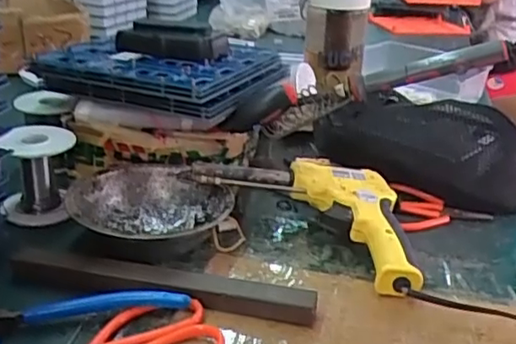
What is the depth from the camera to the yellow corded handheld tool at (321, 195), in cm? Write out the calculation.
Edge pixels: (192, 165), (402, 296)
Real size parallel to the image plane ≈ 19.9 cm
Apparent size = √((402 - 192)² + (296 - 165)²) = 248 px
Focal length ≈ 610 px
Depth = focal length · real size / apparent size = 610 · 19.9 / 248 = 48.9 cm
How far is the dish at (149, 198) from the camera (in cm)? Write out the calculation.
Edge pixels: (64, 202), (234, 202)
Real size parallel to the image plane ≈ 13.8 cm
Apparent size = 234 - 64 = 170 px
Depth = focal length · real size / apparent size = 610 · 13.8 / 170 = 49.5 cm
